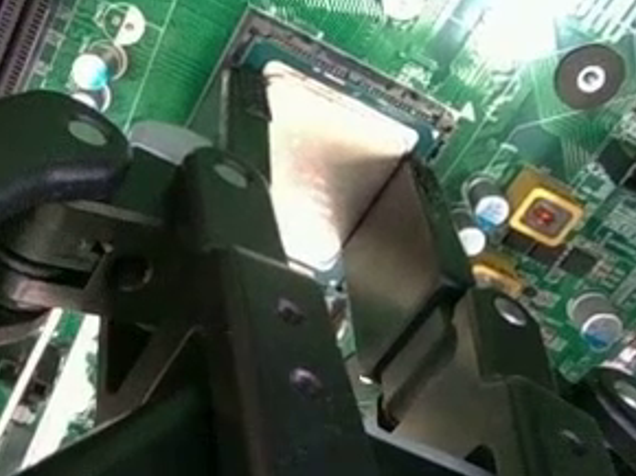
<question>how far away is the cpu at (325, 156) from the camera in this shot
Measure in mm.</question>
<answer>154 mm</answer>
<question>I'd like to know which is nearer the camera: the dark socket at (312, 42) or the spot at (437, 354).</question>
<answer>the spot at (437, 354)</answer>
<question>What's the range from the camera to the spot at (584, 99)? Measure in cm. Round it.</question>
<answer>16 cm</answer>
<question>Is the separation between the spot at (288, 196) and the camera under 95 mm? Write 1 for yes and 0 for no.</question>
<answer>0</answer>
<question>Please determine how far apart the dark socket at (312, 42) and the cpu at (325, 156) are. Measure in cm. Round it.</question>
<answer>2 cm</answer>
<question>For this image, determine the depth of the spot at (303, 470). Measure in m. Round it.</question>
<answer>0.07 m</answer>
